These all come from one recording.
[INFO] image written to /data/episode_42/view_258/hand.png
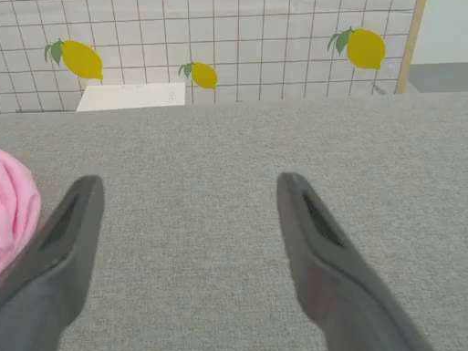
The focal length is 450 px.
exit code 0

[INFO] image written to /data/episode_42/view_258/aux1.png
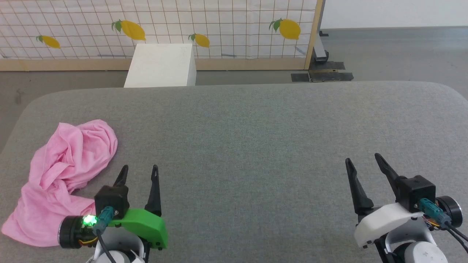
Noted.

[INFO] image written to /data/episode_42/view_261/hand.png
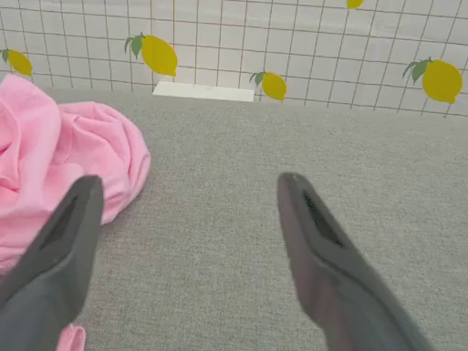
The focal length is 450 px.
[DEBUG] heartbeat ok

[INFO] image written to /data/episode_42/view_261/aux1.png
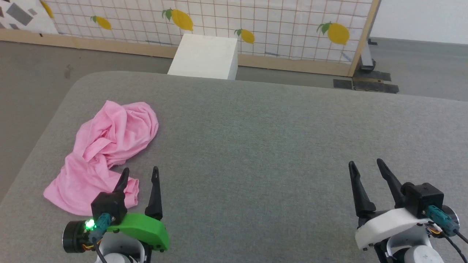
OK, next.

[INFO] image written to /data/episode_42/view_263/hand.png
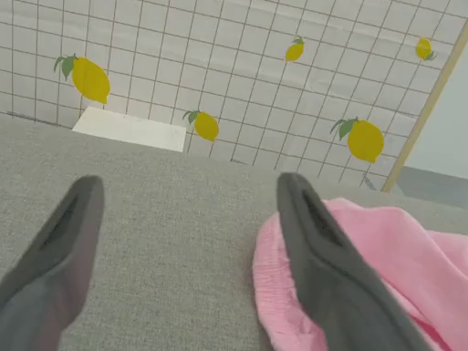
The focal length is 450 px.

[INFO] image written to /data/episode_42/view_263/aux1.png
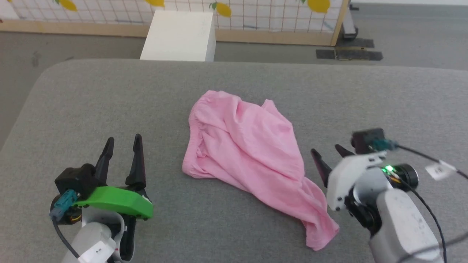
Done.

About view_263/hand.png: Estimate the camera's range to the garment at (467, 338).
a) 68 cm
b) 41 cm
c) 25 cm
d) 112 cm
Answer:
c)
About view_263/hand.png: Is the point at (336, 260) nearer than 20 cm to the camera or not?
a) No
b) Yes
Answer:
b)
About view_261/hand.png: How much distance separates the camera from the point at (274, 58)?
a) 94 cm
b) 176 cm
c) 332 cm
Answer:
a)
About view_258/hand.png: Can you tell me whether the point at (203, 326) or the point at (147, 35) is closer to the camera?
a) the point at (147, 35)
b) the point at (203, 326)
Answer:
b)
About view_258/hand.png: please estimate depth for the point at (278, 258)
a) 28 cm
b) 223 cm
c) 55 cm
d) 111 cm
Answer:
a)
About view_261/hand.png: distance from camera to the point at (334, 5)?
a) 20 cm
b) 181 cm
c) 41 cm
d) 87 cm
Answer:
d)
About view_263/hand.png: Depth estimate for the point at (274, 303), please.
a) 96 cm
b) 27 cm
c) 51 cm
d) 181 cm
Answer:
b)
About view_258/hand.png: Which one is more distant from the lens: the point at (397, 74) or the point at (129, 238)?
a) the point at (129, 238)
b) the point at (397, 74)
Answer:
b)
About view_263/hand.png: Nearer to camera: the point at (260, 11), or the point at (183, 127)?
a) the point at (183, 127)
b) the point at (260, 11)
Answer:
b)
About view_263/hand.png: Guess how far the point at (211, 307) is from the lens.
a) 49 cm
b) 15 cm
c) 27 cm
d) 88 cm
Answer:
c)
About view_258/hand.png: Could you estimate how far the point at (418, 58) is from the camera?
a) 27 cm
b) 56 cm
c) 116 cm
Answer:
c)
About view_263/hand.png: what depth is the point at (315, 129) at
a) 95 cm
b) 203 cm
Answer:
a)
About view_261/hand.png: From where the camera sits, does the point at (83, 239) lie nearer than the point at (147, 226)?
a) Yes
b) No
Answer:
a)
